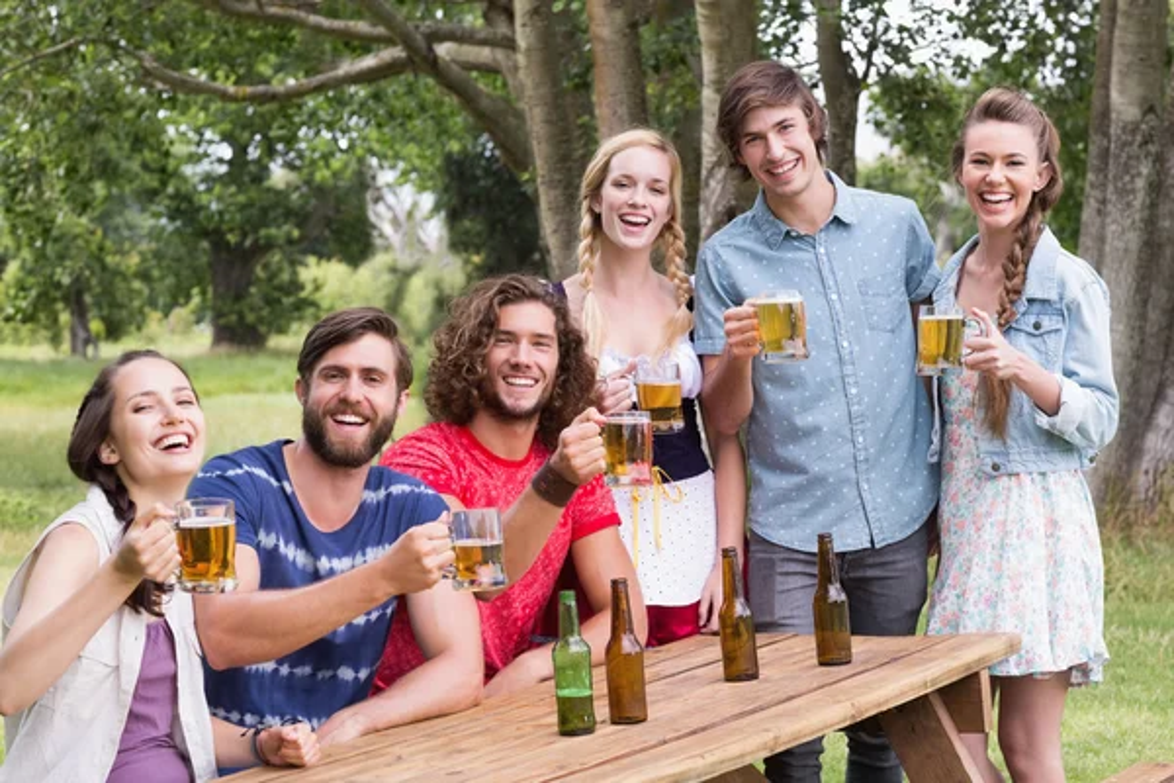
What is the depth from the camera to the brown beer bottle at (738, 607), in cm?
426.6
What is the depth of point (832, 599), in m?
4.422
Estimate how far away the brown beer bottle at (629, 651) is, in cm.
386.9
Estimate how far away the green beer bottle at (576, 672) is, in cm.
378.5
